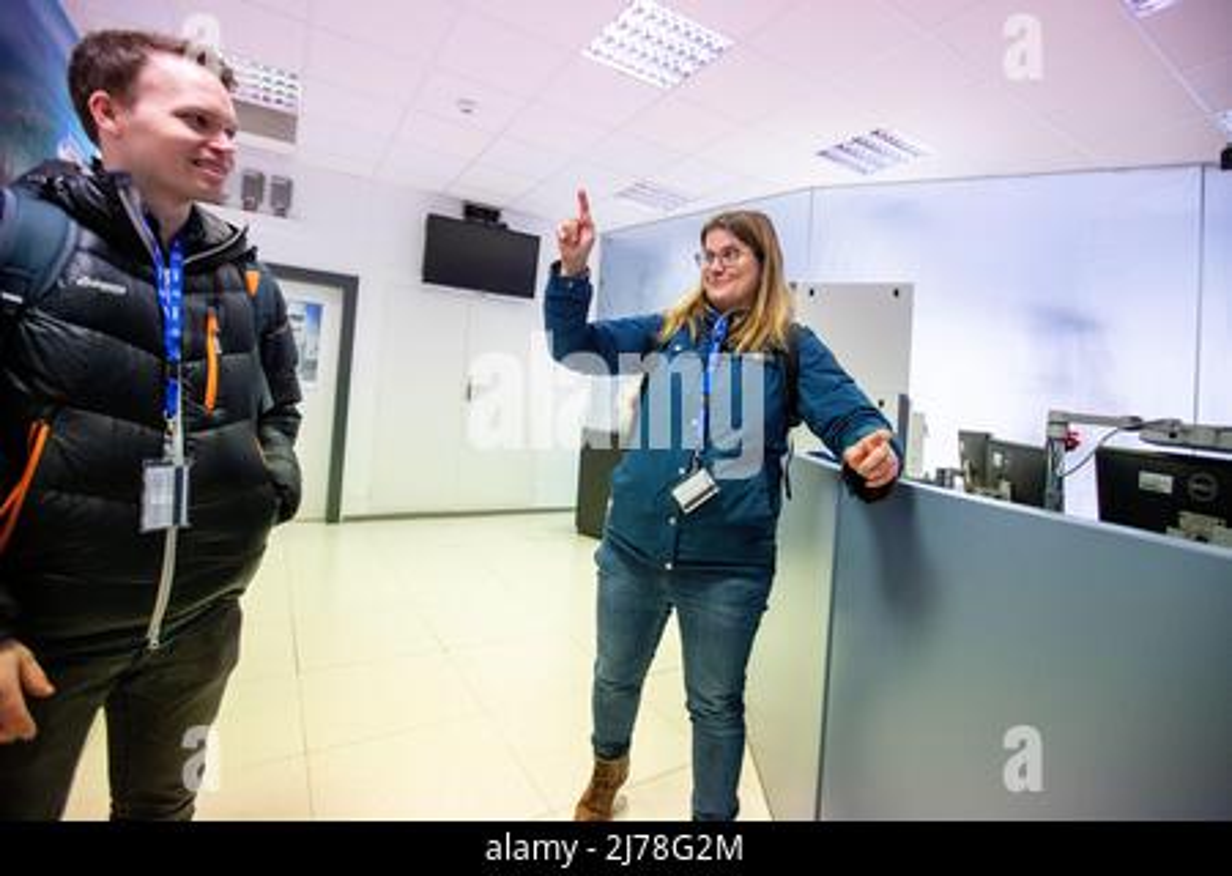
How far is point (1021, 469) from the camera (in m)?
2.52
